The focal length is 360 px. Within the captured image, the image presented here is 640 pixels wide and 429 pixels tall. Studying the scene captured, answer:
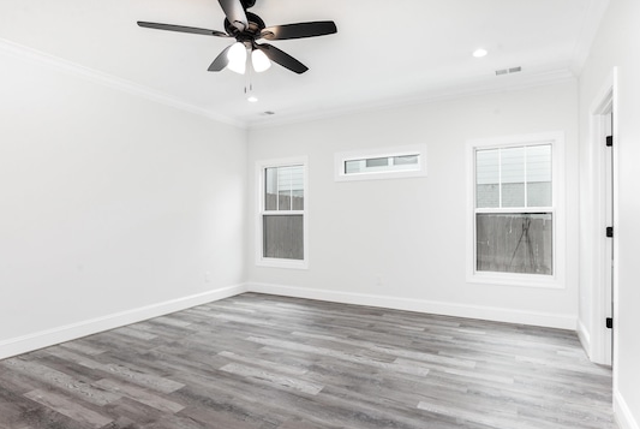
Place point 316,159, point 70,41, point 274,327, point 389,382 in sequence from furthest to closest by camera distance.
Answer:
point 316,159 → point 274,327 → point 70,41 → point 389,382

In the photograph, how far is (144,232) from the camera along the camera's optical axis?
4.55 metres

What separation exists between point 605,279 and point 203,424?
3256 mm

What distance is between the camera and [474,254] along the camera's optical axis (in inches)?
168

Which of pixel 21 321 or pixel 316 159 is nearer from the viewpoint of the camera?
pixel 21 321

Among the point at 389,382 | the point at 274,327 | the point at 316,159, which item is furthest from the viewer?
the point at 316,159

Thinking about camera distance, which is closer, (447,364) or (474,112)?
(447,364)

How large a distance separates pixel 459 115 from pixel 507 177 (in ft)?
3.11

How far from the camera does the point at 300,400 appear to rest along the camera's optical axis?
8.00ft

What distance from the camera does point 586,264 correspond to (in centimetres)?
316

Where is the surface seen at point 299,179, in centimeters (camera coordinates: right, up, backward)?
(-31, 55, -575)

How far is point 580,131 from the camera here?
3.58 metres

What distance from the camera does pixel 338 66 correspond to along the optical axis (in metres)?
3.75

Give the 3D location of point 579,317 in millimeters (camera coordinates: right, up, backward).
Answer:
(2728, -1086, -3588)

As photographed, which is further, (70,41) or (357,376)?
(70,41)

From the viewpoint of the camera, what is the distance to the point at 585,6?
255 centimetres

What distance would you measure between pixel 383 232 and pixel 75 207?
3.56 m

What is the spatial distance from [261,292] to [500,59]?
463 centimetres

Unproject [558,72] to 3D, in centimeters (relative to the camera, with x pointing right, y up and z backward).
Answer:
(256, 151, -369)

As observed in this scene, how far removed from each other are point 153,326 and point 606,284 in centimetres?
461

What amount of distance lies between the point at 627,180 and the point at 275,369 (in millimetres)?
2763

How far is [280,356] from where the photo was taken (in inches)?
127

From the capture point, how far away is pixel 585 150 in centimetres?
327
